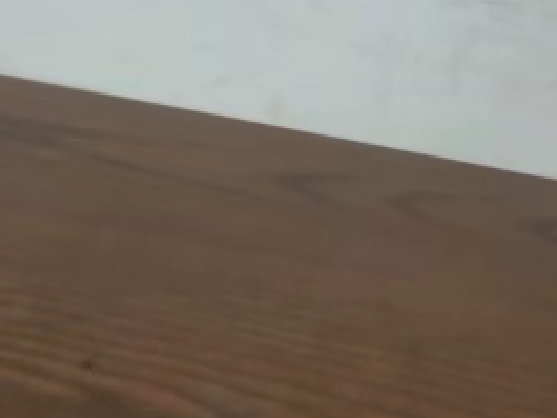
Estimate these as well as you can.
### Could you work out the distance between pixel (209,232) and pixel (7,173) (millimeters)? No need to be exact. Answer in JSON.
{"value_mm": 145}

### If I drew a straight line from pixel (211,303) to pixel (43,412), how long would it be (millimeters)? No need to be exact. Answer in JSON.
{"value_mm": 110}

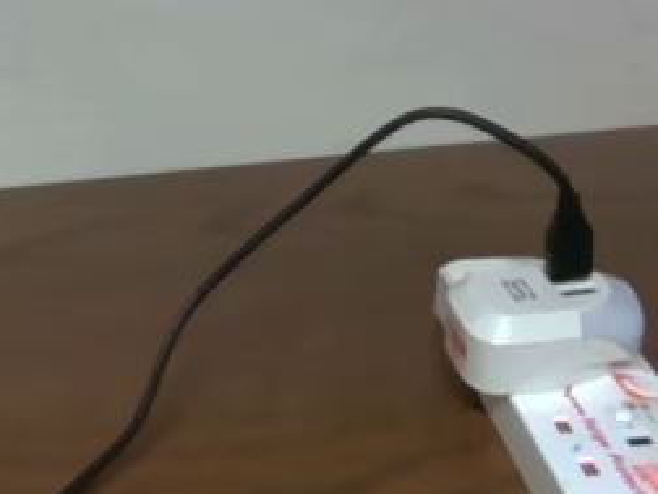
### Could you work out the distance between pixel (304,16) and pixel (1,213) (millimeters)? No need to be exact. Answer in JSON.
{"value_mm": 247}

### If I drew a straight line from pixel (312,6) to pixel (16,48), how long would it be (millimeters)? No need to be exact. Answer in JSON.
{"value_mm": 201}

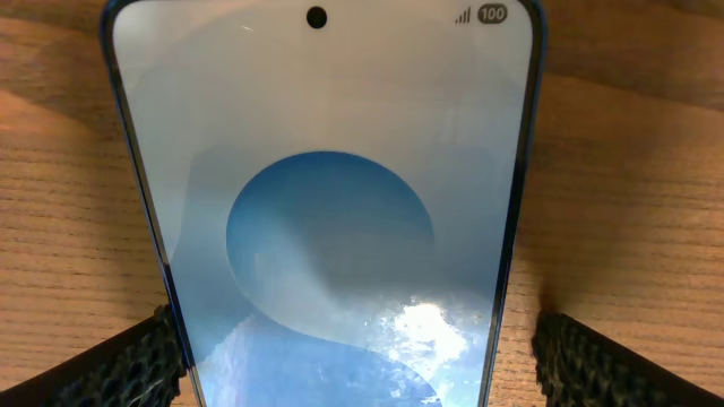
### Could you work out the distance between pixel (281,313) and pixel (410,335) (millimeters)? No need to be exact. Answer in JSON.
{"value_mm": 31}

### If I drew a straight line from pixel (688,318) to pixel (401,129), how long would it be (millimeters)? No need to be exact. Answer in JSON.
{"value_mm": 92}

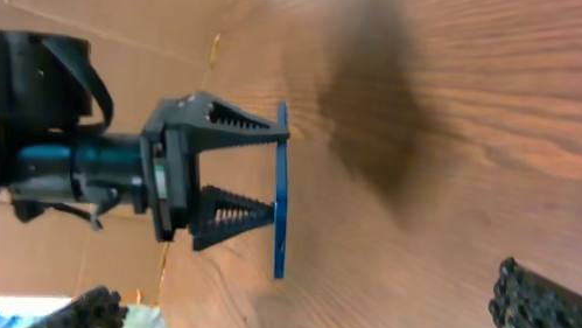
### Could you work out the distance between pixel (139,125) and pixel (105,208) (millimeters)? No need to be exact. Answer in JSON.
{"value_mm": 634}

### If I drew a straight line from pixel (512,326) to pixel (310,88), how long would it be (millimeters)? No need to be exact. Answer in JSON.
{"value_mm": 405}

